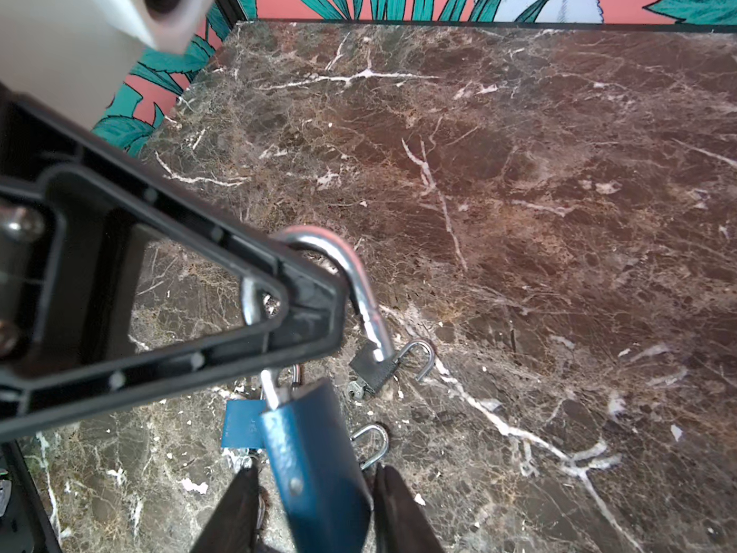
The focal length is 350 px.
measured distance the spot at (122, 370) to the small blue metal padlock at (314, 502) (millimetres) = 49
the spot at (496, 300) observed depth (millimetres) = 311
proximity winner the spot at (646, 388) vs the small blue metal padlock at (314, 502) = small blue metal padlock at (314, 502)
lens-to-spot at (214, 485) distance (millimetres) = 299
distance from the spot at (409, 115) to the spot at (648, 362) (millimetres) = 310
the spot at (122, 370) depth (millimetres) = 62
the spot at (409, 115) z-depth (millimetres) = 425
